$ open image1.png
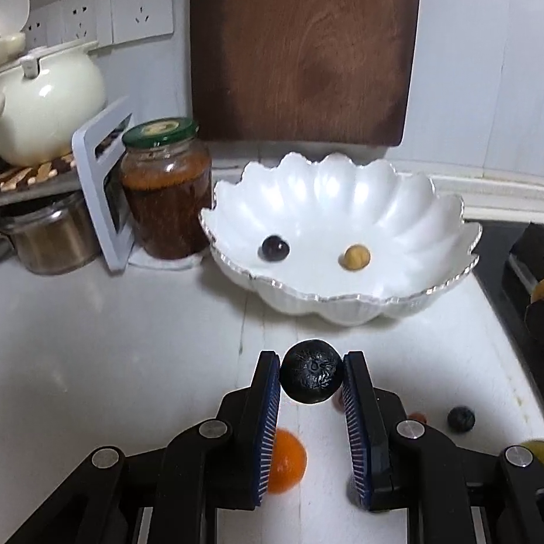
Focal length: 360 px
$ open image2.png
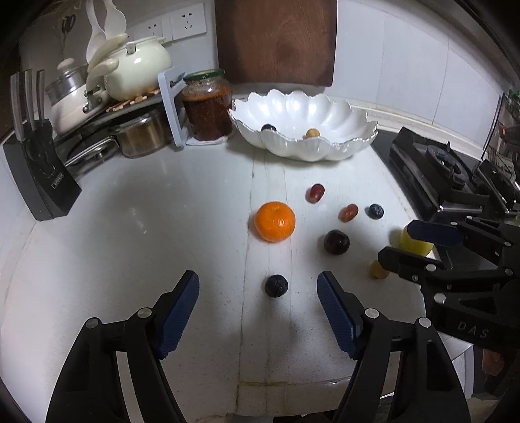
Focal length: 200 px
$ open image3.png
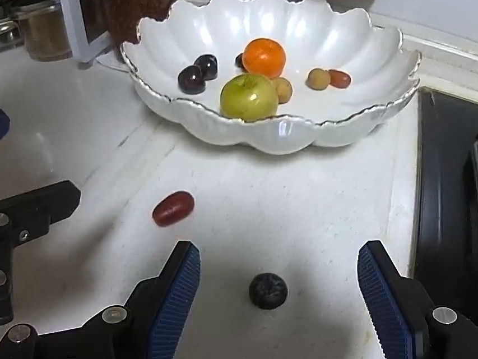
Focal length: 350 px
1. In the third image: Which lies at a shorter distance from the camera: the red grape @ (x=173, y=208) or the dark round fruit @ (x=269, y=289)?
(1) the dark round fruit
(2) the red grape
(1) the dark round fruit
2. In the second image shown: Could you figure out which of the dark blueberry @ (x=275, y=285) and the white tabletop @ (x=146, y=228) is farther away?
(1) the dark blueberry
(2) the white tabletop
(2) the white tabletop
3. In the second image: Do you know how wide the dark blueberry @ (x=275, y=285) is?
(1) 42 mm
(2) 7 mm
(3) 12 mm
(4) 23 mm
(4) 23 mm
